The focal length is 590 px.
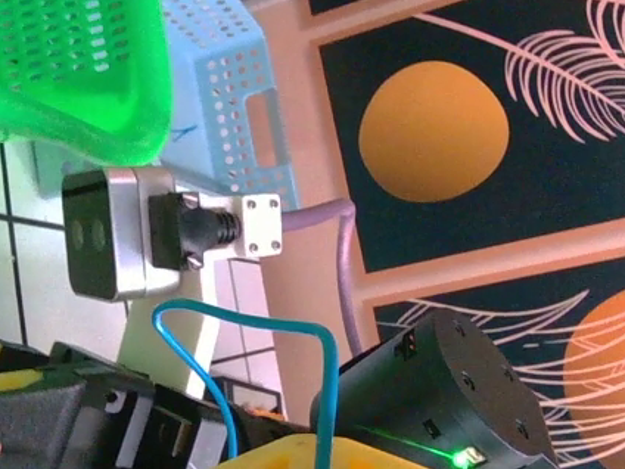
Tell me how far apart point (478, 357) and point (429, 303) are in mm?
514

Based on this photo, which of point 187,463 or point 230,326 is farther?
point 230,326

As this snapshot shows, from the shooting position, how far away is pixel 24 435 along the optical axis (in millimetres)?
126

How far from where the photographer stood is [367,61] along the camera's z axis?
0.758 m

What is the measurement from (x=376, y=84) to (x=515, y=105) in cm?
17.1

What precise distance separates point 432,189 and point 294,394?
305 millimetres

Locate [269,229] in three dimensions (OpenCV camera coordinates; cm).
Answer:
(-1.4, -0.2, 19.1)

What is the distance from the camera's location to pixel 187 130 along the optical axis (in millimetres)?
559

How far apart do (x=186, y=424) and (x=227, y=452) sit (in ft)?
0.057

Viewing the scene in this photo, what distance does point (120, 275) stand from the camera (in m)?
0.174

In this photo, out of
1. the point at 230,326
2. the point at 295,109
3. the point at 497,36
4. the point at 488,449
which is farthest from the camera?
the point at 295,109

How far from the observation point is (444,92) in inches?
28.67

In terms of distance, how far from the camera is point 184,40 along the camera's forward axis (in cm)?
57.0

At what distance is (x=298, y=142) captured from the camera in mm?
768

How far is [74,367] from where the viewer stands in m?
0.159

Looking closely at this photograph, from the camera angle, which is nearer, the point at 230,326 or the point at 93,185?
the point at 93,185

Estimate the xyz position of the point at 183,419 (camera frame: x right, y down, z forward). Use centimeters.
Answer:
(-3.4, 4.9, 15.3)

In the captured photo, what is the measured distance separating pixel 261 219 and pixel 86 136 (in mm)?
89

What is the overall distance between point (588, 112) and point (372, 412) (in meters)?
0.610

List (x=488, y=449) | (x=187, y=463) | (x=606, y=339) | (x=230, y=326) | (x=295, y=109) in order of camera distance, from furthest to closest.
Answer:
(x=295, y=109) > (x=606, y=339) > (x=230, y=326) > (x=488, y=449) > (x=187, y=463)

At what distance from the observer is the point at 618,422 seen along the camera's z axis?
25.06 inches

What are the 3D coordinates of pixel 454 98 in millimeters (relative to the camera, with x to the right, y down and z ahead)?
(174, -167, 724)
